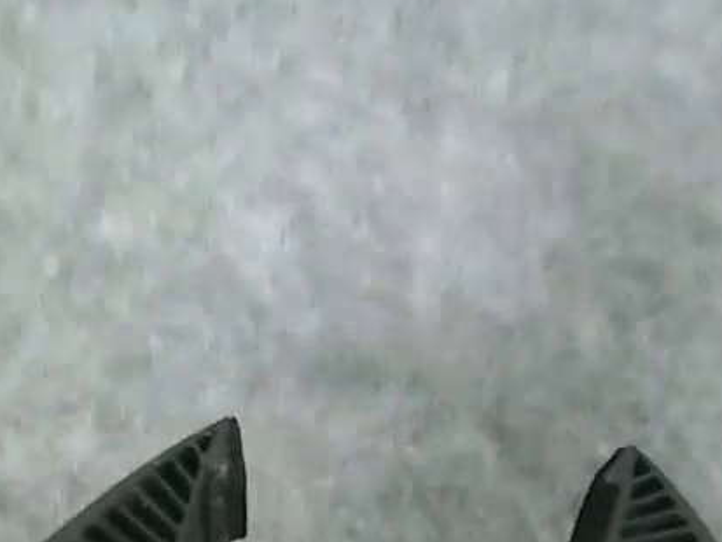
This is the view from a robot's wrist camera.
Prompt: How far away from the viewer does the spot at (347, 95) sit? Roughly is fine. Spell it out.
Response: Twenty-three centimetres.

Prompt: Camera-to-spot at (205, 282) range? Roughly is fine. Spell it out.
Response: Twenty-two centimetres.

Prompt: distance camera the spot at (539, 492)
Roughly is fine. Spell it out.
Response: Twenty-two centimetres.

